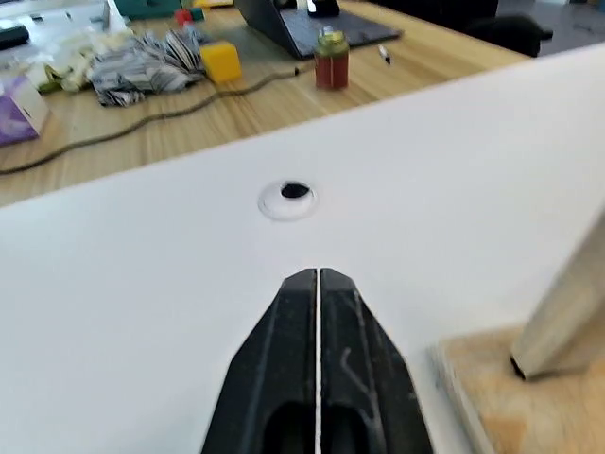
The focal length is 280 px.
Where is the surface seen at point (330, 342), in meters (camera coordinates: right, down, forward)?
(0.004, 0.021, 0.063)

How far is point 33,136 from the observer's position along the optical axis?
40.6 cm

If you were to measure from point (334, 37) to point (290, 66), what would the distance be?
4.40 inches

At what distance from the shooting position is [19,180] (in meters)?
0.35

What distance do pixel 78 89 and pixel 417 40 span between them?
0.61 metres

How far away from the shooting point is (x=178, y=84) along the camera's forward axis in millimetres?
472

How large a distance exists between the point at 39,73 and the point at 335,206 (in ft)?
2.17

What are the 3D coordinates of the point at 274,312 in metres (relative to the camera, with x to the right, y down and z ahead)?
(-0.009, 0.016, 0.070)

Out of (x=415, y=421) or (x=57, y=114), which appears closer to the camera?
(x=415, y=421)

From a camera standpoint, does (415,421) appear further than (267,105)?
No

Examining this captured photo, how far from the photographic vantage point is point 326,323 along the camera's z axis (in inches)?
2.64

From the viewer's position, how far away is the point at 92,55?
0.51 m

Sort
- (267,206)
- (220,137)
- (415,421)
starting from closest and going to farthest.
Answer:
(415,421) < (267,206) < (220,137)

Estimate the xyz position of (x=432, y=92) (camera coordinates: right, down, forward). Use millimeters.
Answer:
(163, -210, 385)

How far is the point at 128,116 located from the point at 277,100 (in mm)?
221

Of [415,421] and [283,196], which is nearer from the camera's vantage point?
[415,421]

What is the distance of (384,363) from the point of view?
0.198 feet

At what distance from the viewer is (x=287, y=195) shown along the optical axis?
28.4 centimetres

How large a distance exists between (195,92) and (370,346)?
522 mm

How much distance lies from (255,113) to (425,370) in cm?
38.7

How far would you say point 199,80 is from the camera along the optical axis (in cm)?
48.5

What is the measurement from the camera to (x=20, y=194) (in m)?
0.33

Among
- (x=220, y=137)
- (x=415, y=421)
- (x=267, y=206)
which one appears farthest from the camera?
(x=220, y=137)
